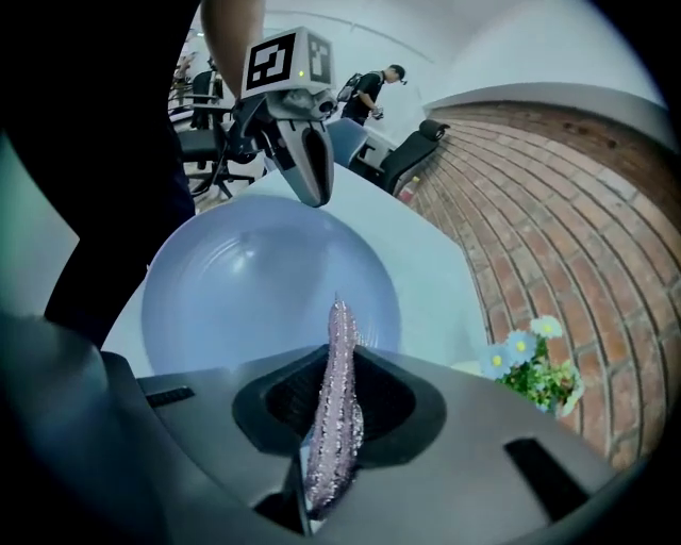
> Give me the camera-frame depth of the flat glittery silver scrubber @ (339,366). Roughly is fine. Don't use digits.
nine centimetres
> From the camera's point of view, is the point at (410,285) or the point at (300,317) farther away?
the point at (410,285)
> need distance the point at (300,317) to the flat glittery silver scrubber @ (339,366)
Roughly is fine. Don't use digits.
eight centimetres
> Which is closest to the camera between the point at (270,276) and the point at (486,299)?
the point at (270,276)
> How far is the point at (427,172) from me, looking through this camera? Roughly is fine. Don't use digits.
one hundred two centimetres
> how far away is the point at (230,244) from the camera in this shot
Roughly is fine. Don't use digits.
fifteen centimetres
